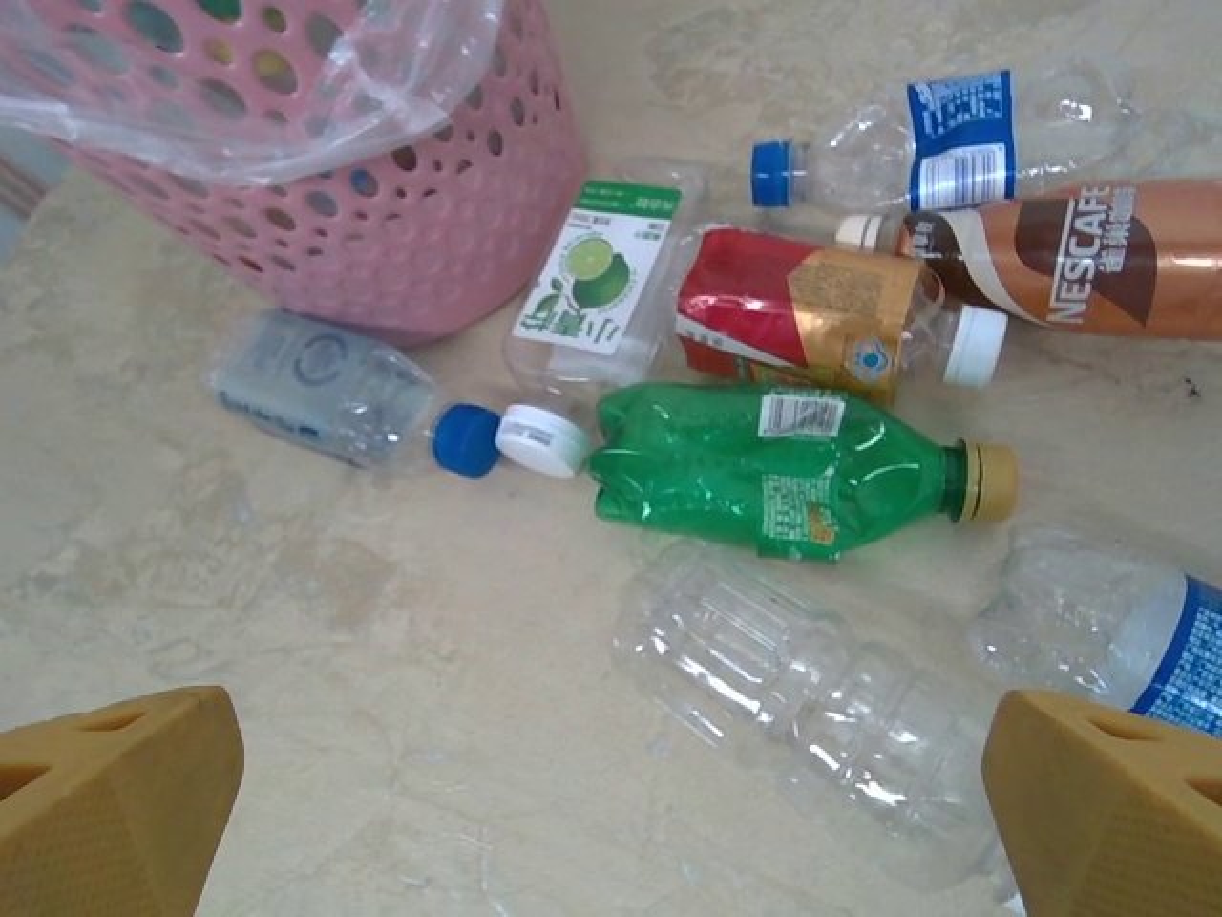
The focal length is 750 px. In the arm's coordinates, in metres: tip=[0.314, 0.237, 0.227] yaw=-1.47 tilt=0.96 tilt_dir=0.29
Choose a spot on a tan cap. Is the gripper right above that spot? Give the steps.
Tan cap: at (990, 482)
Spot straight below the gripper: (764, 793)
Offset right in the picture ≈ 0.093 m
Offset up in the picture ≈ 0.101 m
Picture right, in the arm's axes = (cos(yaw), sin(yaw)) = (cos(-1.47), sin(-1.47)) = (0.101, -0.995)
Picture up, in the arm's axes = (-sin(yaw), cos(yaw)) = (0.995, 0.101)
Move = offset right * picture right + offset up * picture up = 0.093 * (0.101, -0.995) + 0.101 * (0.995, 0.101) = (0.110, -0.082) m
Goal = tip + move = (0.314, 0.237) + (0.110, -0.082) = (0.424, 0.155) m
Length of the move = sqrt(0.110^2 + (-0.082)^2) = 0.137 m
Lined up (within 0.02 m)? 0.137 >= 0.02, so no
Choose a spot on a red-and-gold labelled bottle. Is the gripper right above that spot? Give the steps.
Red-and-gold labelled bottle: at (802, 316)
Spot straight below the gripper: (764, 793)
Offset right in the picture ≈ 0.035 m
Offset up in the picture ≈ 0.166 m
Picture right, in the arm's axes = (cos(yaw), sin(yaw)) = (cos(-1.47), sin(-1.47)) = (0.101, -0.995)
Picture up, in the arm's axes = (-sin(yaw), cos(yaw)) = (0.995, 0.101)
Move = offset right * picture right + offset up * picture up = 0.035 * (0.101, -0.995) + 0.166 * (0.995, 0.101) = (0.169, -0.018) m
Goal = tip + move = (0.314, 0.237) + (0.169, -0.018) = (0.483, 0.219) m
Length of the move = sqrt(0.169^2 + (-0.018)^2) = 0.170 m
Lined up (within 0.02 m)? 0.170 >= 0.02, so no
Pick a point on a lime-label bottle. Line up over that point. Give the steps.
Lime-label bottle: at (602, 287)
Spot straight below the gripper: (764, 793)
Offset right in the picture ≈ -0.049 m
Offset up in the picture ≈ 0.208 m
Picture right, in the arm's axes = (cos(yaw), sin(yaw)) = (cos(-1.47), sin(-1.47)) = (0.101, -0.995)
Picture up, in the arm's axes = (-sin(yaw), cos(yaw)) = (0.995, 0.101)
Move = offset right * picture right + offset up * picture up = -0.049 * (0.101, -0.995) + 0.208 * (0.995, 0.101) = (0.202, 0.070) m
Goal = tip + move = (0.314, 0.237) + (0.202, 0.070) = (0.516, 0.307) m
Length of the move = sqrt(0.202^2 + 0.070^2) = 0.214 m
Lined up already (within 0.02 m)? 0.214 >= 0.02, so no
